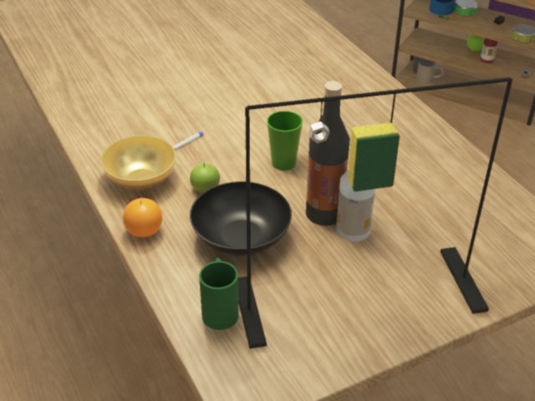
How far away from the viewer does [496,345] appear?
89.49 inches

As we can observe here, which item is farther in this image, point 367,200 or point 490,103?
point 490,103

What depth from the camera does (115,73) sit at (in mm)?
2041

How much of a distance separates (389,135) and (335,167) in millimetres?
325

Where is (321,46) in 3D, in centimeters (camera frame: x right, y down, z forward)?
(14.1, -40.4, 214.8)

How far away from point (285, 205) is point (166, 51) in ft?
2.384

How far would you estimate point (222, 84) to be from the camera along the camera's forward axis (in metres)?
2.004

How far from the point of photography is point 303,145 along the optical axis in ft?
5.963

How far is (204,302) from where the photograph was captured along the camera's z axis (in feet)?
4.540

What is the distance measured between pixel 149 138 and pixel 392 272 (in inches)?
23.41

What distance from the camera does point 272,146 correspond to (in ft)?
5.632

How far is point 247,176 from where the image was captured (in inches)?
48.74

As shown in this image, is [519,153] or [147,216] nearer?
[147,216]

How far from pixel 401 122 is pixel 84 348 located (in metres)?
1.068

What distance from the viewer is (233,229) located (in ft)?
5.256

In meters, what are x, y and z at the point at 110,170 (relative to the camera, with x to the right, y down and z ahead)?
(-0.326, -0.063, 1.706)

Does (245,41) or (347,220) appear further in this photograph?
(245,41)
